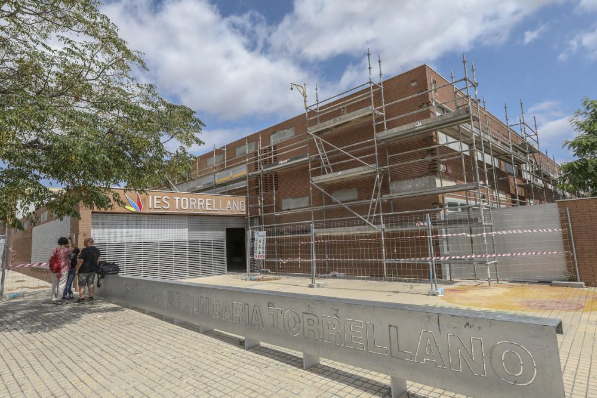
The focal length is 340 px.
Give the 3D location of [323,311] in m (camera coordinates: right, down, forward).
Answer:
(0.30, 1.36, 4.12)

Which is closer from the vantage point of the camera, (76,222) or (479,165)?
(76,222)

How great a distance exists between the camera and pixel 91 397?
3730mm

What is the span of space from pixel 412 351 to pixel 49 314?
28.7ft

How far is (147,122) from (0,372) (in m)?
6.03

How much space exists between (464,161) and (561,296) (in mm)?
6791

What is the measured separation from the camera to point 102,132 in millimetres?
7559

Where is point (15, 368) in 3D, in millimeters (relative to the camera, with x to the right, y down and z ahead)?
(-3896, 2332, 4672)

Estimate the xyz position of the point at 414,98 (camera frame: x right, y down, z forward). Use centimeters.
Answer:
(460, -398, 1347)

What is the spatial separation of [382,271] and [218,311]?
9.10 meters

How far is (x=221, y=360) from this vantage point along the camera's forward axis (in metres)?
4.71

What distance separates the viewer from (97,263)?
9.73 m

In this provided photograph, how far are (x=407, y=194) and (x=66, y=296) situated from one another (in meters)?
11.8

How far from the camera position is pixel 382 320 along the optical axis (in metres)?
3.59

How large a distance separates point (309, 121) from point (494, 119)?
34.6 ft

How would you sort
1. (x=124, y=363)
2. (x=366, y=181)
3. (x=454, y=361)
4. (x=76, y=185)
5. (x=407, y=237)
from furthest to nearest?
1. (x=366, y=181)
2. (x=407, y=237)
3. (x=76, y=185)
4. (x=124, y=363)
5. (x=454, y=361)

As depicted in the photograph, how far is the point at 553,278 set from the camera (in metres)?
10.4

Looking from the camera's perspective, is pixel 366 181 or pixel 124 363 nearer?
pixel 124 363

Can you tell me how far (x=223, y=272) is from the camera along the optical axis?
1812 centimetres

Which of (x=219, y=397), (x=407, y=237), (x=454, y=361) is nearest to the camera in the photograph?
(x=454, y=361)

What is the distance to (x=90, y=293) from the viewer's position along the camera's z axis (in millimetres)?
9945

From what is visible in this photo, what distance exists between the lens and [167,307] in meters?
6.93

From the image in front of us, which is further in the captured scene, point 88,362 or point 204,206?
point 204,206
